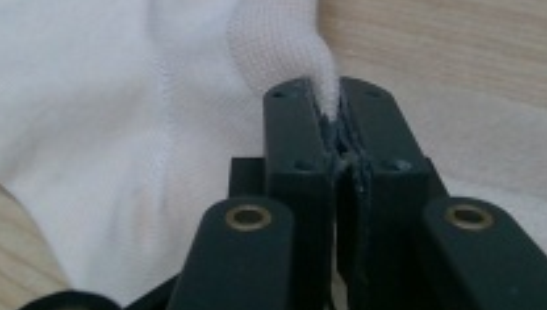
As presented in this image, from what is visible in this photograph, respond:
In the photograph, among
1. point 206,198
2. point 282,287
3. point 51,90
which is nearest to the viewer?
point 282,287

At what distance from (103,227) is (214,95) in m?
0.03

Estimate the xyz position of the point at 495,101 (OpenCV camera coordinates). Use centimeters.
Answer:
(4.5, -1.1, 11.5)

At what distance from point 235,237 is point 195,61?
0.06 meters

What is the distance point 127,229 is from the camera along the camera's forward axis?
0.362ft

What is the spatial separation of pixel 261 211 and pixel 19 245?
80 millimetres

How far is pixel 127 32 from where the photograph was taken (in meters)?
0.13

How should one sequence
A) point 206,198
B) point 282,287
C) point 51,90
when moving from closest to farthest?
point 282,287
point 206,198
point 51,90

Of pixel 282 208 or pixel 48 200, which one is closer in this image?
pixel 282 208

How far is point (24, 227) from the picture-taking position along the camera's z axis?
127 mm

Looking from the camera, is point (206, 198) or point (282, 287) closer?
point (282, 287)

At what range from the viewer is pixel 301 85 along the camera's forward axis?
101mm

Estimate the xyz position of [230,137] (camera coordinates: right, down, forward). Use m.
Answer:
(-0.008, -0.003, 0.111)

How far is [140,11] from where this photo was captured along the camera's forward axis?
0.14 meters

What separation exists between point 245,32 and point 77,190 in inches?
1.85

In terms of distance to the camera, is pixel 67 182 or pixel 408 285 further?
pixel 67 182

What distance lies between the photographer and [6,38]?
0.15m

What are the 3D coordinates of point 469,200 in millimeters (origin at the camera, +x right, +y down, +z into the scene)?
(26, 6, 75)

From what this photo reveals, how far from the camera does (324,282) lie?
8.1 cm

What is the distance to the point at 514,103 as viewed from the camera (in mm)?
114

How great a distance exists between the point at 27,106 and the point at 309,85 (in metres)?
0.07

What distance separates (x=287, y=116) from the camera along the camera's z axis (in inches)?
3.55

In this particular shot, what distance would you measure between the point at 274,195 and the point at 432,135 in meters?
0.05
